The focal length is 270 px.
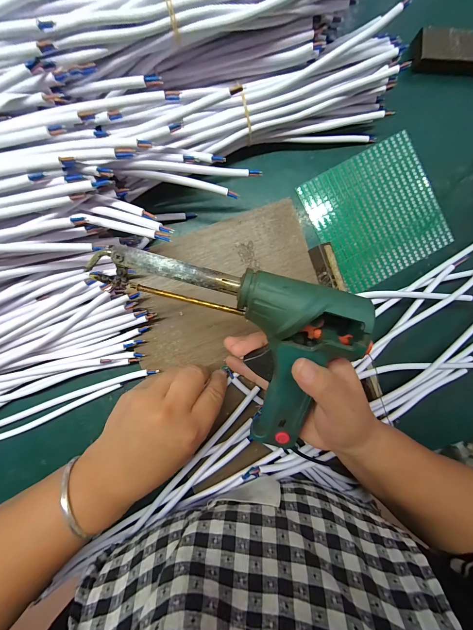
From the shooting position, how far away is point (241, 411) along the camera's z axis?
0.258m

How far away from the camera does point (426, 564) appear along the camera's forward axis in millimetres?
169

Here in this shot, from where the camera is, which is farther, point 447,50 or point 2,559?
point 447,50

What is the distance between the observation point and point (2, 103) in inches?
7.48

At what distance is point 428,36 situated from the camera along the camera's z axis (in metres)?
0.273

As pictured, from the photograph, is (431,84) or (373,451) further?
(431,84)

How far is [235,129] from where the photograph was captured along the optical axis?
0.250 metres

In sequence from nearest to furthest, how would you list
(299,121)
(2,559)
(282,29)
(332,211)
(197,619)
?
(197,619) < (2,559) < (282,29) < (299,121) < (332,211)

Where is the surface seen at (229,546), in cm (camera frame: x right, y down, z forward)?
(-0.4, 15.7, 17.5)

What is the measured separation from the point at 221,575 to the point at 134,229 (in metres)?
0.251

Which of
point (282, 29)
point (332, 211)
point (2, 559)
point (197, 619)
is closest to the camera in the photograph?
point (197, 619)

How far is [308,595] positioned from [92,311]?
26.2 centimetres

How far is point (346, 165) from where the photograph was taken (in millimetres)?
288

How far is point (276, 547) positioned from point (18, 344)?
10.78 inches

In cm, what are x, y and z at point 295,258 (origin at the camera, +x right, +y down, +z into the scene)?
(6.1, -5.7, 28.0)

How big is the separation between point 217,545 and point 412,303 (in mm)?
280

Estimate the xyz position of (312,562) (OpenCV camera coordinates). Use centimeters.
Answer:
(4.9, 15.9, 16.2)

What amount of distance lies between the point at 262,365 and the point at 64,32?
0.818 feet

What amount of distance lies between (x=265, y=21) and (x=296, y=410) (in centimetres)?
28.9

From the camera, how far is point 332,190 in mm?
289

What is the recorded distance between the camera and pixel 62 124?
0.184m

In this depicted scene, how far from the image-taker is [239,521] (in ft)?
0.614
